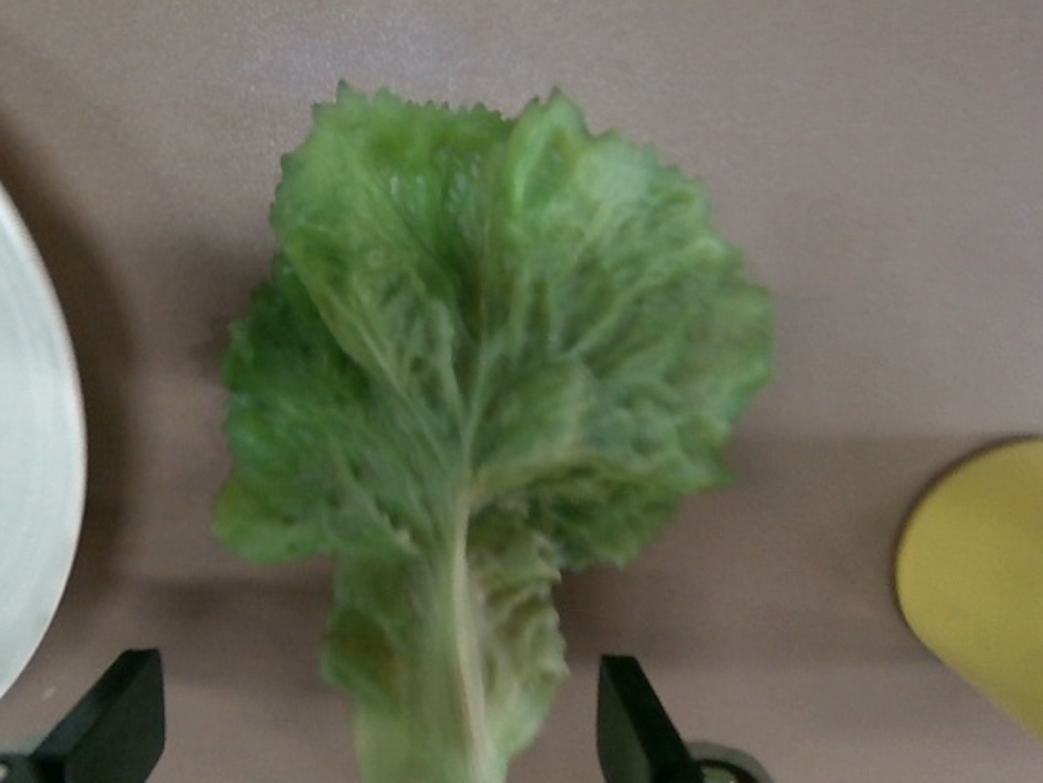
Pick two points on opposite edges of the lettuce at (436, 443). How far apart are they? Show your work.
True size ≈ 13.3 cm
Endpoints: (323, 651), (605, 135)
Size in pixels = sqrt((605 - 323)^2 + (651 - 135)^2) = 588 px
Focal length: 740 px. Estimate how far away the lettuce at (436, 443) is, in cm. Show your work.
Distance = focal length * true size / size in pixels = 740 * 13.3 / 588 = 16.7 cm
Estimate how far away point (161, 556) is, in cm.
18.8
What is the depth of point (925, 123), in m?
0.162
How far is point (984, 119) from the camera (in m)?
0.162
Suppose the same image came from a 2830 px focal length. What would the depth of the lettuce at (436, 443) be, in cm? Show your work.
Distance = focal length * true size / size in pixels = 2830 * 13.3 / 588 = 64.0 cm
